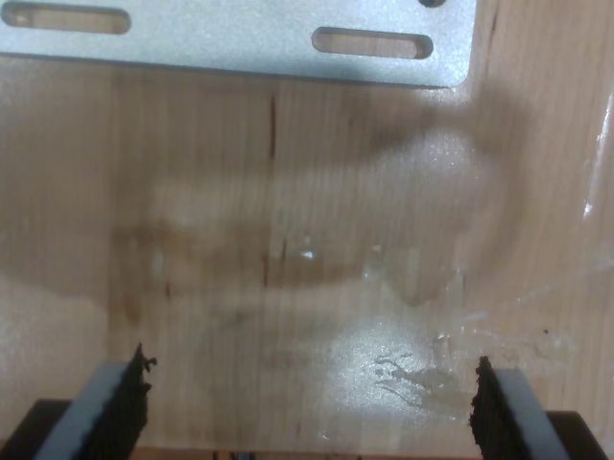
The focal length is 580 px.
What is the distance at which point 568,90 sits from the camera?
0.544ft

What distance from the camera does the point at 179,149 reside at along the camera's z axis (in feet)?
0.528

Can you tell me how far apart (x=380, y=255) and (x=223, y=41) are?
0.074 metres

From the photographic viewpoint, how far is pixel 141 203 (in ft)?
0.537

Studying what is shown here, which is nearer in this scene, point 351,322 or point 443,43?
point 443,43

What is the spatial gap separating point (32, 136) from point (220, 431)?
101 millimetres

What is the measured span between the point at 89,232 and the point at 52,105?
3.5 cm

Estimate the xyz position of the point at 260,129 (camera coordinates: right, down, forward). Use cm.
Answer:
(-1.5, -2.7, 16.1)

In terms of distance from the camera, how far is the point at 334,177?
16.6 cm

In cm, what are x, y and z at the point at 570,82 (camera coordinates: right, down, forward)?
(7.2, -4.1, 16.5)

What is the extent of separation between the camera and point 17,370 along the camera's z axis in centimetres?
17.1

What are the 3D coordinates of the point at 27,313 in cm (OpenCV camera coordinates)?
(-8.2, 2.5, 16.8)

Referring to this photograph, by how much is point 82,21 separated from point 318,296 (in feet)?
0.320

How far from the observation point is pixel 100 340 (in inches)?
6.74

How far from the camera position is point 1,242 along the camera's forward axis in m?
0.164

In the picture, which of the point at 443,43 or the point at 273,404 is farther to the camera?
the point at 273,404

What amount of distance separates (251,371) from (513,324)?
8.1 centimetres

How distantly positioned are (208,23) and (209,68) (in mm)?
11

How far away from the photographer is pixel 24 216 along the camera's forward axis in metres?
0.162

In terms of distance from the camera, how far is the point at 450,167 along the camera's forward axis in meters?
0.168
